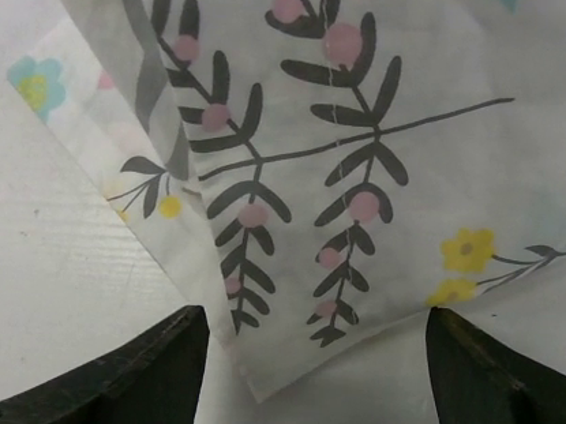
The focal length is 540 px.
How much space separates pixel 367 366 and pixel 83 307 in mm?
94

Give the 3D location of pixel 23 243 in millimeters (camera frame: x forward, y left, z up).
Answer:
(183, 86, -11)

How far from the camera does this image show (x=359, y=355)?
0.163 meters

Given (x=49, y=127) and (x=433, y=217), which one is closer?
(x=433, y=217)

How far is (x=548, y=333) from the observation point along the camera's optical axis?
156 millimetres

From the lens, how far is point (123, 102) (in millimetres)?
185

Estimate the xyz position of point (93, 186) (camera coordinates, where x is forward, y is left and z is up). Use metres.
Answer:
(0.183, 0.063, 0.008)

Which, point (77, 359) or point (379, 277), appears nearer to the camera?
point (379, 277)

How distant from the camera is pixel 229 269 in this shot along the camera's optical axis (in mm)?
130

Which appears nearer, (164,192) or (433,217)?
(433,217)

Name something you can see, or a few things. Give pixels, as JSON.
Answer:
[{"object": "floral placemat", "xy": [333, 124]}]

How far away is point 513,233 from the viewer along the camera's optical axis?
133 mm

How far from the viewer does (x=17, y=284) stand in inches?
7.15

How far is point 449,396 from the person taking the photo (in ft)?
0.396

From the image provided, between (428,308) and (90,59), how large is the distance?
138 millimetres

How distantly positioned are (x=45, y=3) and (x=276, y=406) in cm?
15.8

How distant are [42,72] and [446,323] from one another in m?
0.157

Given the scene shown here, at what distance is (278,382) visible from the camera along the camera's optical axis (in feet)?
0.517
